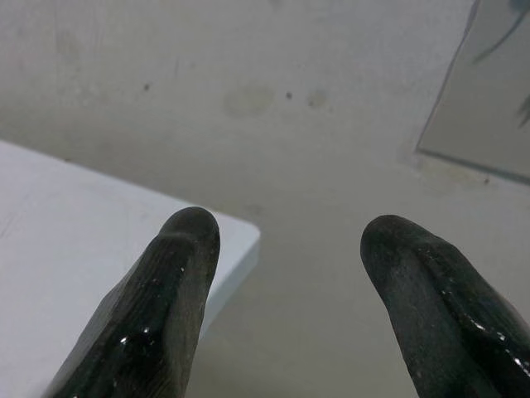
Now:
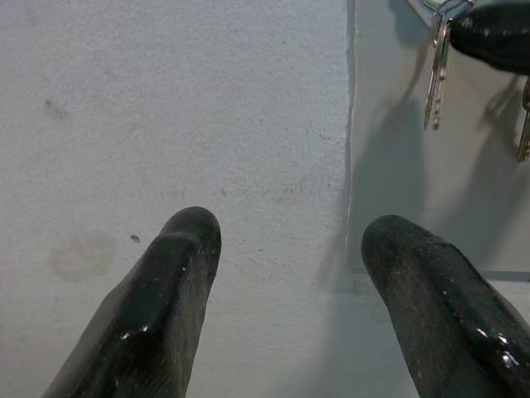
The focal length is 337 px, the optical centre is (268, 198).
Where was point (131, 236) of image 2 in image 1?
[286, 93]
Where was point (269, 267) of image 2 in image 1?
[369, 137]
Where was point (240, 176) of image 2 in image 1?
[376, 70]
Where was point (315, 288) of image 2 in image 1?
[392, 159]
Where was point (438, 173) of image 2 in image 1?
[500, 97]
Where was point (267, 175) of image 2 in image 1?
[393, 73]
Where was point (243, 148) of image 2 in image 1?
[386, 52]
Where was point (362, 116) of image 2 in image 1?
[467, 49]
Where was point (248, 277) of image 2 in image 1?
[352, 141]
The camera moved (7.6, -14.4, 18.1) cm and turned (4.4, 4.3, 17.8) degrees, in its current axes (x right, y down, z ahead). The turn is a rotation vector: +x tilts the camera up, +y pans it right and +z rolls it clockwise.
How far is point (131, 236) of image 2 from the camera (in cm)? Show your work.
Match in image 1: (286, 93)
Lens distortion: small
With the camera's turn undone = (286, 93) rotated by (-4.4, -4.3, -17.8) degrees = (233, 124)
Disparity in y = 124 - 236 = -112 px
Pixels from centre = 124 - 198 = -74 px
Depth = (focal length * move down - pixels from centre * move ahead) / disparity = (337 * (-14.4) - (-74) * 18.1) / (-112) = (-4852.8 - (-1339.4)) / (-112) = -3513.4 / (-112) = 31.4 cm
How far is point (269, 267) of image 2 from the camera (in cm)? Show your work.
Match in image 1: (369, 137)
Lens distortion: small
With the camera's turn undone = (369, 137) rotated by (-4.4, -4.3, -17.8) degrees = (323, 141)
Disparity in y = 141 - 267 = -126 px
Pixels from centre = 141 - 198 = -57 px
Depth = (focal length * move down - pixels from centre * move ahead) / disparity = (337 * (-14.4) - (-57) * 18.1) / (-126) = (-4852.8 - (-1031.7)) / (-126) = -3821.1 / (-126) = 30.3 cm
